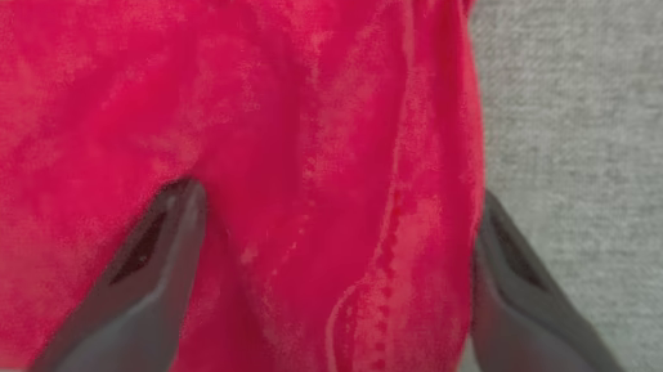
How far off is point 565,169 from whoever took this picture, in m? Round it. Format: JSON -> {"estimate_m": 0.10}
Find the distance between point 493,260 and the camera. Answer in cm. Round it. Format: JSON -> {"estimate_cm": 9}
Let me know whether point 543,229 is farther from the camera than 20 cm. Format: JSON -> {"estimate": false}
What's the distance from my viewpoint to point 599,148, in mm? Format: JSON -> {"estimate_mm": 100}
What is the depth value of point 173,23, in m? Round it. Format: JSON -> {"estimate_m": 0.10}
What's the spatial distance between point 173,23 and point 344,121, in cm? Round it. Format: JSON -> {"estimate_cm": 3}
